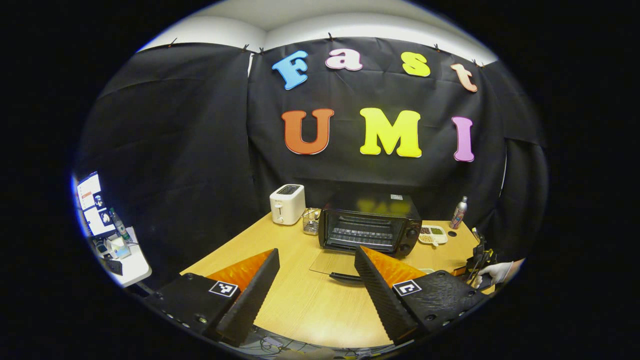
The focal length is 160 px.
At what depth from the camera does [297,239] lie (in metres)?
0.603

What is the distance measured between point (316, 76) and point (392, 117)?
19.88 inches

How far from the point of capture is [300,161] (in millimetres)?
887

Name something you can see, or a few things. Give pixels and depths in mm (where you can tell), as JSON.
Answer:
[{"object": "divided snack dish", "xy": [432, 234], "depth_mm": 514}, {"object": "white toaster", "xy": [287, 204], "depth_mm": 668}, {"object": "wooden bench", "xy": [300, 300], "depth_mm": 312}, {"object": "electric oven", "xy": [370, 224], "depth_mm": 623}, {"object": "spray can", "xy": [458, 212]}]

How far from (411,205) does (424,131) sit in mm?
503

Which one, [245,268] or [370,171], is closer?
[245,268]

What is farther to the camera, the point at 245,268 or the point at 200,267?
the point at 200,267

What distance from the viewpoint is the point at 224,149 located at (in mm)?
750

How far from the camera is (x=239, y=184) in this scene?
0.879 m

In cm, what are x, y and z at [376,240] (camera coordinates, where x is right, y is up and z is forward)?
(20.5, -22.9, 51.9)

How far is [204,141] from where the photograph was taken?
63.9cm

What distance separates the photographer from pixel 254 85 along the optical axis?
0.757 m

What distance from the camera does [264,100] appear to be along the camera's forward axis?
0.801m

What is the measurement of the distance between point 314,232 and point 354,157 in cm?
46.5

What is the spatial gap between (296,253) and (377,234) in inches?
12.26

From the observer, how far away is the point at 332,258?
48.5 cm

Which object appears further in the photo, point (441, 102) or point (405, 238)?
point (441, 102)

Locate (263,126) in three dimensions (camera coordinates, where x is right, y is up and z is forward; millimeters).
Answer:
(-330, 384, 846)
